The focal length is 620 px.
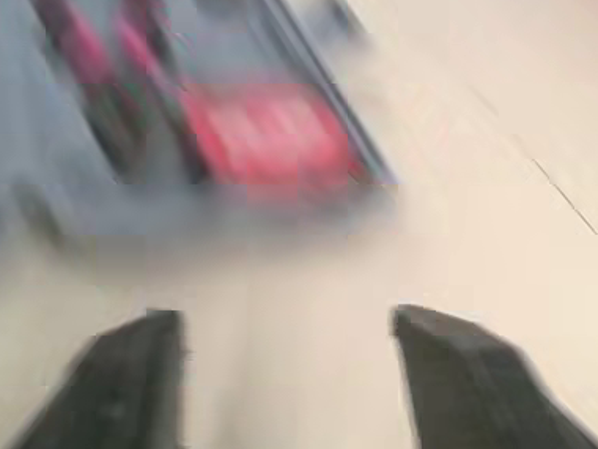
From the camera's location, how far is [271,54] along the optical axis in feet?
0.861

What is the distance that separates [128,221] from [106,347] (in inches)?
5.19

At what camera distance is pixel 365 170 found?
9.52 inches

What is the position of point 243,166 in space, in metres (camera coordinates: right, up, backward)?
(-0.020, 0.020, -0.216)

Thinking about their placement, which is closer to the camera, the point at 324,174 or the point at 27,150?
the point at 27,150

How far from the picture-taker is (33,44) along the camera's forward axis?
0.225m

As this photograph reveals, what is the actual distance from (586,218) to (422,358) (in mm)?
223

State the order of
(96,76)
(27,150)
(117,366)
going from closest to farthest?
(117,366), (27,150), (96,76)

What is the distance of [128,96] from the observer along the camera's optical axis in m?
0.223

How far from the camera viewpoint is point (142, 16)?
25.6 cm

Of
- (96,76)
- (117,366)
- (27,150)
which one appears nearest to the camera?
(117,366)

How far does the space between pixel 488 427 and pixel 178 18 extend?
23.8 cm

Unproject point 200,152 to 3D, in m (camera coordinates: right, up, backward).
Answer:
(-0.035, 0.025, -0.214)

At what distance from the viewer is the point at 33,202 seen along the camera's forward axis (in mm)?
190

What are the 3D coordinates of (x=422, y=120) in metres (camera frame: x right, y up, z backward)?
(0.056, 0.048, -0.294)

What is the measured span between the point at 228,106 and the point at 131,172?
0.041 m

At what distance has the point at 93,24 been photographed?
24.2 centimetres

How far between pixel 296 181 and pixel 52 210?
8.5 centimetres

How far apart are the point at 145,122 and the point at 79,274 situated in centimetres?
6.3

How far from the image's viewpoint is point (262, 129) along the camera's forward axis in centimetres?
22.3

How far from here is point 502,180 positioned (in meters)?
0.283

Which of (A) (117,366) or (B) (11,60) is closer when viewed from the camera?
(A) (117,366)

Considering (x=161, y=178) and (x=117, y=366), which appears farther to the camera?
(x=161, y=178)
